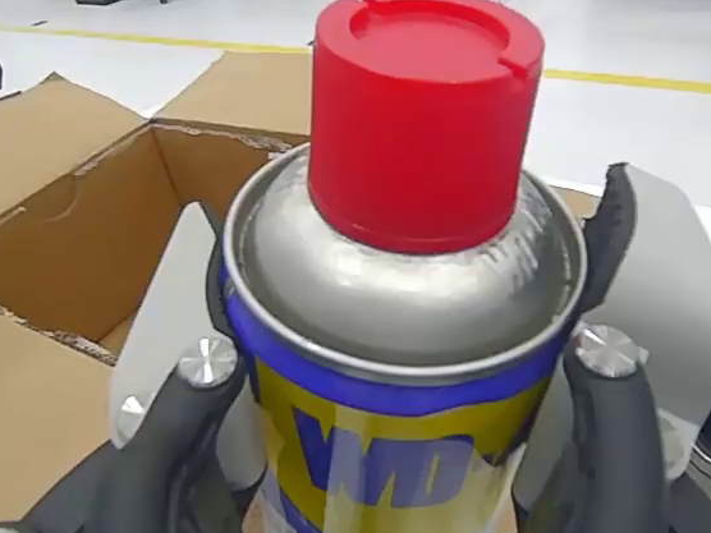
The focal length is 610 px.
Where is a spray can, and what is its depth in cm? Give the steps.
Location: (406, 283)
Edges: (233, 326), (583, 265)
Size in pixels = √((583 − 233)² + (326 − 265)²) = 355 px
Physical size ≈ 5.4 cm
Distance from the camera = focal length × physical size ÷ size in pixels = 610 × 5.4 ÷ 355 = 9.3 cm
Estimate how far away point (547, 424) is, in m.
0.09
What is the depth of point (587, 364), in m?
0.08
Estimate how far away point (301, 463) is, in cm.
10.1
